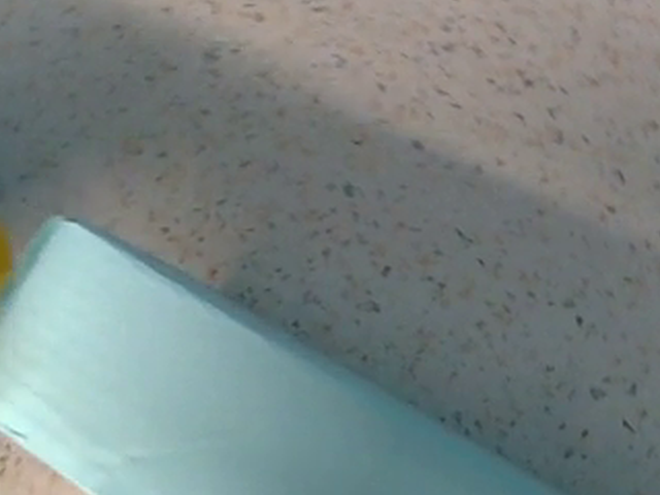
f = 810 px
[request] Depth to the long box at (x=335, y=483), please. Give it in meters. Digits only.
[reply] 0.141
[request] Give an estimate of the distance between the point at (x=283, y=91) and the long box at (x=335, y=483). Give it in meters. Digits only.
[reply] 0.163
[request] distance camera the point at (x=522, y=285)
Give it in meters. Digits only.
[reply] 0.242
[request] Straight-line distance, the point at (x=83, y=467) to the point at (x=522, y=285) in meters? Digits only.
[reply] 0.139
[request] how far away is the point at (x=110, y=126) from the point at (x=491, y=31)
Give it in meters. Digits only.
[reply] 0.136
[request] Next, the distance between the point at (x=537, y=48) and the point at (x=479, y=73). Give it in meters. Digits only.
[reply] 0.020
